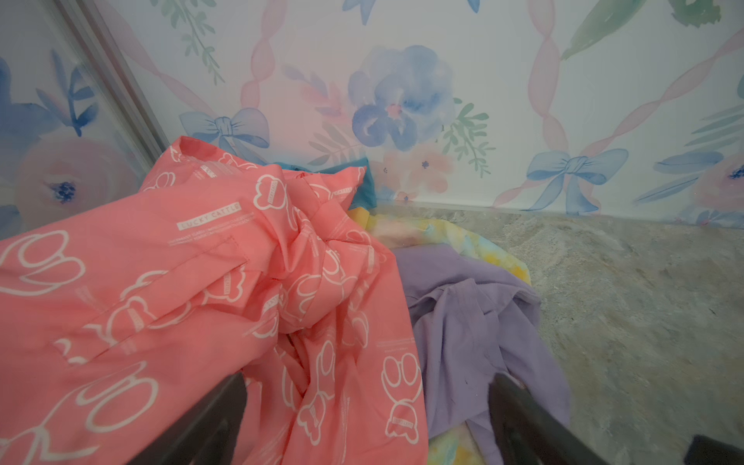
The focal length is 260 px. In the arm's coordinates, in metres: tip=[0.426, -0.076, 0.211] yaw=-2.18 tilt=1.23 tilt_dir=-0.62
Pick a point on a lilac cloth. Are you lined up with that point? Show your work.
Lilac cloth: at (474, 309)
Spot straight below the gripper: (358, 454)
Gap right in the picture ≈ 0.122 m
Gap up in the picture ≈ 0.112 m
Picture right, in the arm's axes = (cos(yaw), sin(yaw)) = (cos(-2.18), sin(-2.18)) = (-0.572, -0.820)
Picture up, in the arm's axes = (-sin(yaw), cos(yaw)) = (0.820, -0.572)
Move = gap right × picture right + gap up × picture up = 0.122 × (-0.572, -0.820) + 0.112 × (0.820, -0.572) = (0.022, -0.164) m
Target = tip + move = (0.426, -0.076) + (0.022, -0.164) = (0.448, -0.240) m
Distance to move = √(0.022² + (-0.164)²) = 0.165 m
Lined up (within 0.02 m)? 0.165 ≥ 0.02, so no
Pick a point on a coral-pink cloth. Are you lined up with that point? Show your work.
Coral-pink cloth: at (223, 273)
Spot straight below the gripper: (358, 454)
Gap right in the picture ≈ -0.091 m
Gap up in the picture ≈ 0.077 m
Picture right, in the arm's axes = (cos(yaw), sin(yaw)) = (cos(-2.18), sin(-2.18)) = (-0.572, -0.820)
Picture up, in the arm's axes = (-sin(yaw), cos(yaw)) = (0.820, -0.572)
Move = gap right × picture right + gap up × picture up = -0.091 × (-0.572, -0.820) + 0.077 × (0.820, -0.572) = (0.115, 0.031) m
Target = tip + move = (0.426, -0.076) + (0.115, 0.031) = (0.541, -0.045) m
Distance to move = √(0.115² + 0.031²) = 0.119 m
Lined up (within 0.02 m)? 0.119 ≥ 0.02, so no
